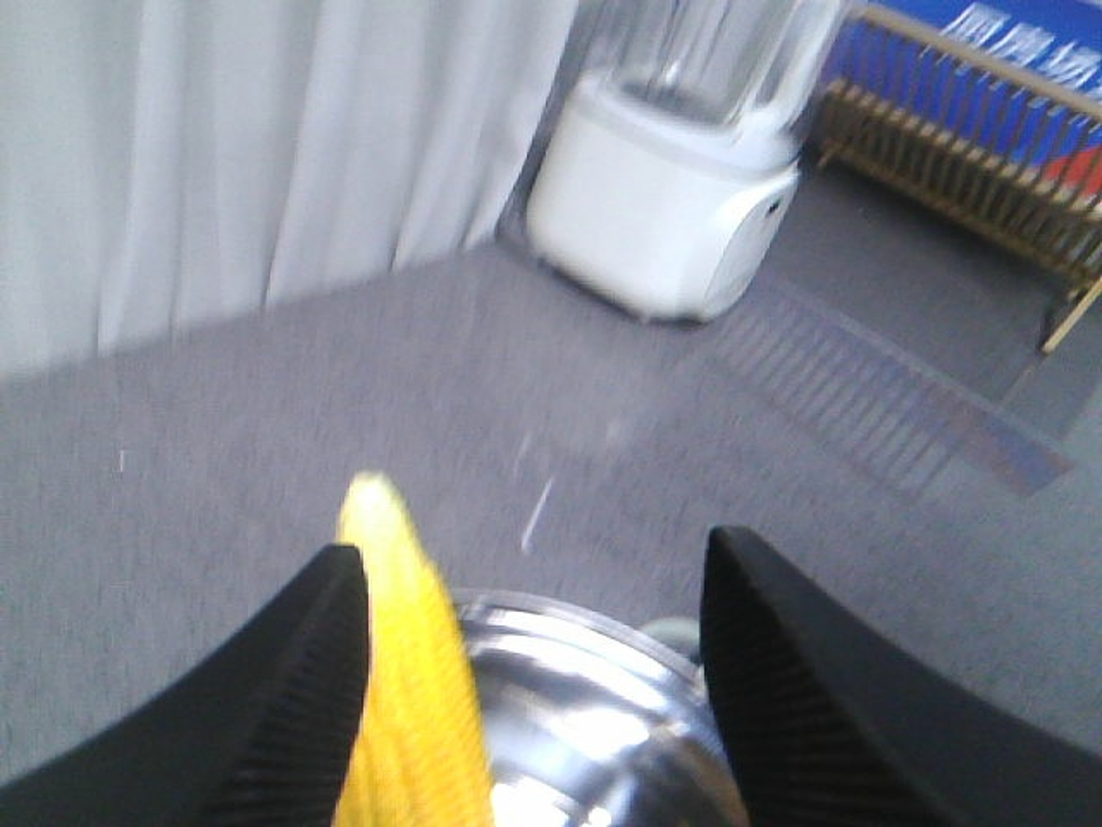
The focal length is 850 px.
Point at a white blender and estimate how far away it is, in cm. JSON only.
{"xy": [663, 188], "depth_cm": 71.1}
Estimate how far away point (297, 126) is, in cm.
57.3
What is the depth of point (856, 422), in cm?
77.7
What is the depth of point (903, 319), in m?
0.986
